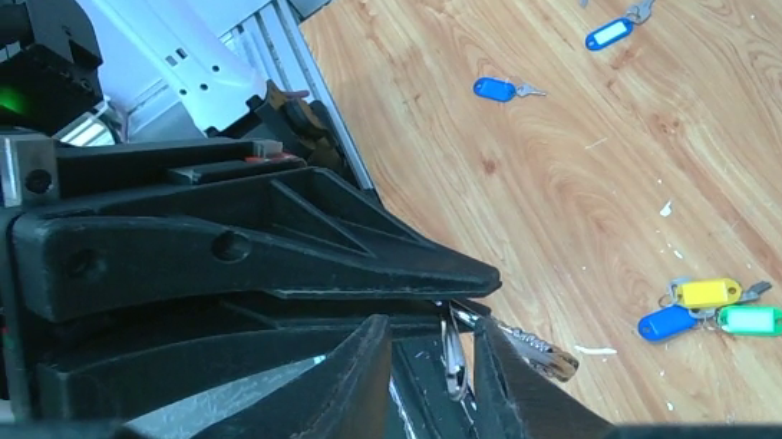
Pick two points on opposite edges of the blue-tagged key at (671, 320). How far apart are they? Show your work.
Physical size ≈ 4.3 cm
Endpoints: (640, 334), (690, 313)
Size in the image = √((690 - 640)² + (334 - 313)²) = 54 px
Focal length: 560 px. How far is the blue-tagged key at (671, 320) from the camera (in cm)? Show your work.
Depth = focal length · physical size / size in the image = 560 · 4.3 / 54 = 44.6 cm
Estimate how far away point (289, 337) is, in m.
0.16
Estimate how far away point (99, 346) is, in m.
0.14
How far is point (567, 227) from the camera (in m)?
0.51
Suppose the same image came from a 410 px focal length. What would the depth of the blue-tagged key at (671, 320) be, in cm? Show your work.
Depth = focal length · physical size / size in the image = 410 · 4.3 / 54 = 32.6 cm
